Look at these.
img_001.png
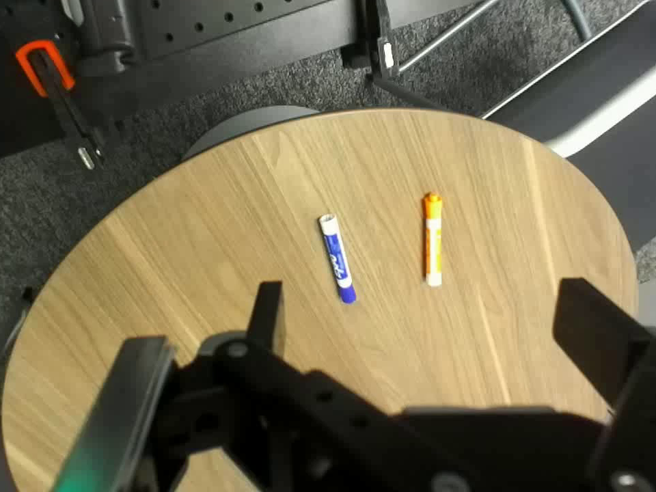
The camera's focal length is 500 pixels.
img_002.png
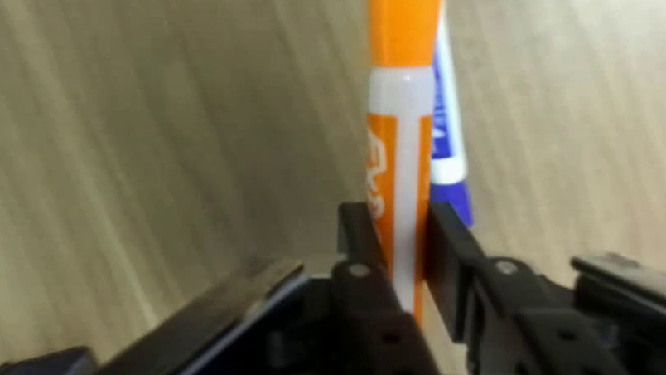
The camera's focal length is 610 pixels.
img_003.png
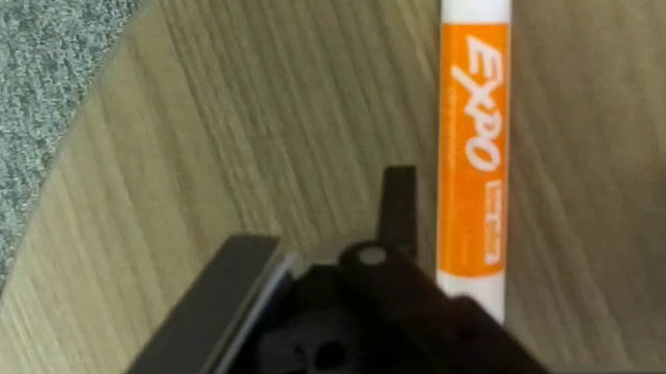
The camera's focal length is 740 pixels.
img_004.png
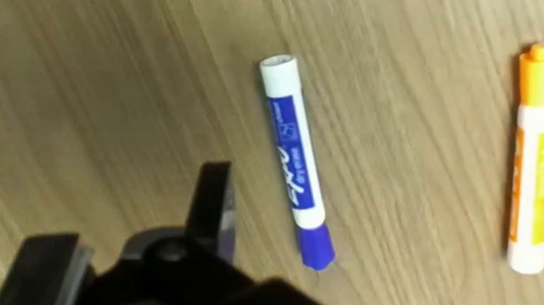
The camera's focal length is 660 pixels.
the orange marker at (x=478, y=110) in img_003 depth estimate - 18 centimeters
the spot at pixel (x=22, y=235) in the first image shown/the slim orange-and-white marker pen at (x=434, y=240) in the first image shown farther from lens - the spot at pixel (x=22, y=235) in the first image shown
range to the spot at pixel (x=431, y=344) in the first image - 68 centimeters
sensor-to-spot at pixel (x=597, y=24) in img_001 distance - 129 centimeters
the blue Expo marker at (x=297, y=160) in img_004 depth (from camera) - 34 centimeters
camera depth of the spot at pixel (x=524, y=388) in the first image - 77 centimeters
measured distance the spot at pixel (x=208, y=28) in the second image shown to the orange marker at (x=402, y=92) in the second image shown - 18 centimeters
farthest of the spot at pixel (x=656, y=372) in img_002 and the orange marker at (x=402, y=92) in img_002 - the orange marker at (x=402, y=92) in img_002
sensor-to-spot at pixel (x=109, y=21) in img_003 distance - 112 centimeters
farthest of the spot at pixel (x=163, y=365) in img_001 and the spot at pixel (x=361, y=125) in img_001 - the spot at pixel (x=361, y=125) in img_001
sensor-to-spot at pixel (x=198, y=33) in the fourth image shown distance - 33 centimeters
